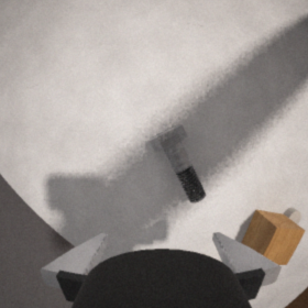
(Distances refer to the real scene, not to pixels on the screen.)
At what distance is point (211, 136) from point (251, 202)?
0.100 m

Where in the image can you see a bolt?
[179,161]

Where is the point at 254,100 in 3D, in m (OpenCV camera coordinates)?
(0.118, -0.064, 0.191)

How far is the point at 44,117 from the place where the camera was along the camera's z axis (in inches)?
7.77

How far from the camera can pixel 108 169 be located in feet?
0.671

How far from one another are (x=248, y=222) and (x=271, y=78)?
7.38 inches

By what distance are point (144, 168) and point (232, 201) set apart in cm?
11.4

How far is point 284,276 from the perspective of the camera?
0.227 meters

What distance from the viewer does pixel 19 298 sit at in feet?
0.827

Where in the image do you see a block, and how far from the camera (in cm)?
[273,235], 15.8 cm

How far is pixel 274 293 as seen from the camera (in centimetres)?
23.3

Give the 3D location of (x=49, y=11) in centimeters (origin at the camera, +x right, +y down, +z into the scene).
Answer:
(-14.8, -19.8, 17.7)

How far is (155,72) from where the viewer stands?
19.0cm

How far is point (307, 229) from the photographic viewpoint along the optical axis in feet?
0.702

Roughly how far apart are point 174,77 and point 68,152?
14.6 cm

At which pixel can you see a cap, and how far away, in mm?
(293, 215), 195 mm

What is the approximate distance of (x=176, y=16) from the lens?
0.588 ft
